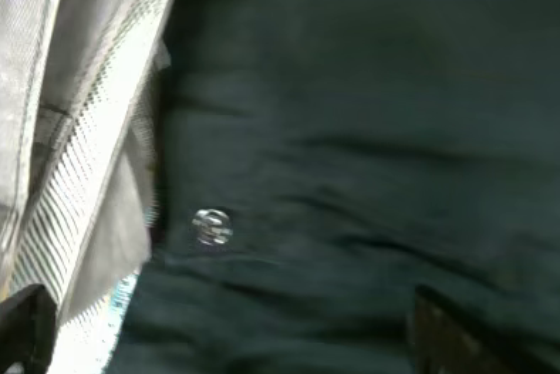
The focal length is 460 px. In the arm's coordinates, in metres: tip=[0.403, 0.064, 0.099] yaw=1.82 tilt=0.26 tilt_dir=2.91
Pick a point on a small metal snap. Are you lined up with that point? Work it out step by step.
Small metal snap: at (212, 226)
Going straight down, the gripper lands at: (201, 170)
Error right in the picture ≈ 0.005 m
Error up in the picture ≈ -0.027 m
Picture right, in the arm's axes = (cos(yaw), sin(yaw)) = (cos(1.82), sin(1.82)) = (-0.247, 0.969)
Picture up, in the arm's axes = (-sin(yaw), cos(yaw)) = (-0.969, -0.247)
Move = error right · picture right + error up · picture up = 0.005 · (-0.247, 0.969) + (-0.027) · (-0.969, -0.247) = (0.025, 0.012) m
Target = tip + move = (0.403, 0.064) + (0.025, 0.012) = (0.428, 0.076) m
Length of the move = √(0.025² + 0.012²) = 0.028 m
Lined up (within 0.02 m)? 0.028 ≥ 0.02, so no
